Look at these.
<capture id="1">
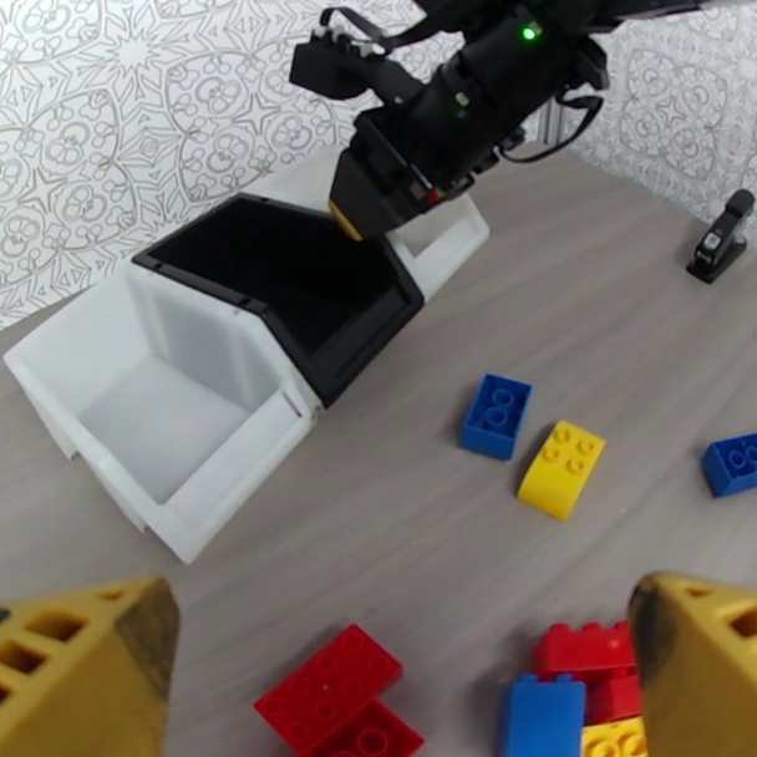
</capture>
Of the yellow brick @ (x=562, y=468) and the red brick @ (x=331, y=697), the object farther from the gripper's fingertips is the yellow brick.
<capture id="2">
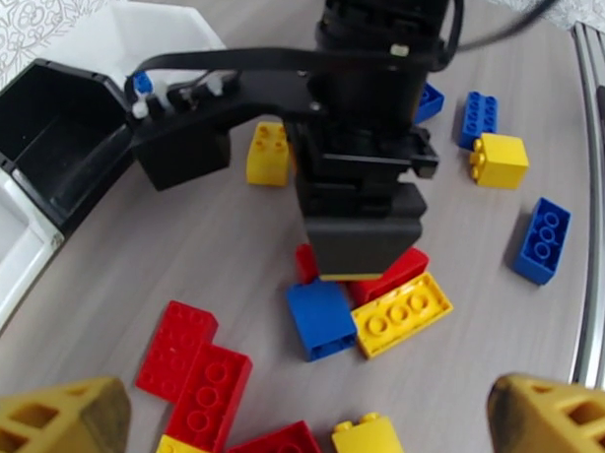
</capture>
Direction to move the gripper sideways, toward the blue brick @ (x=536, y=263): right.
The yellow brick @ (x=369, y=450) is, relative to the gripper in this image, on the right.
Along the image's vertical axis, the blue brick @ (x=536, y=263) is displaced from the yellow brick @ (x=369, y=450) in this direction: up.
